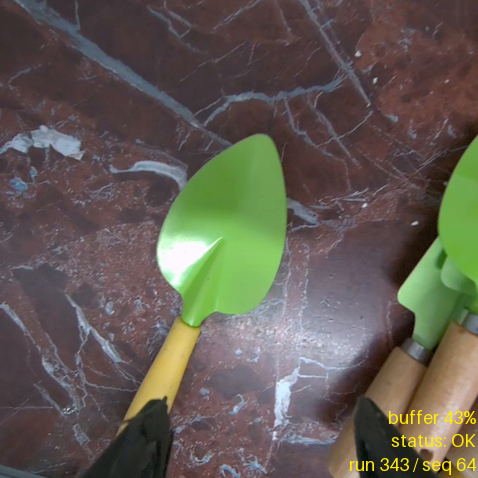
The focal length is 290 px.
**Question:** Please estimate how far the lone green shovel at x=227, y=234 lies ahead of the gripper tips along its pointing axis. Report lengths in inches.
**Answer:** 3.8 inches

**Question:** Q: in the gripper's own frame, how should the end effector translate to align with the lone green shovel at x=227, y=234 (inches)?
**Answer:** 0.7 inches left, 0.6 inches up

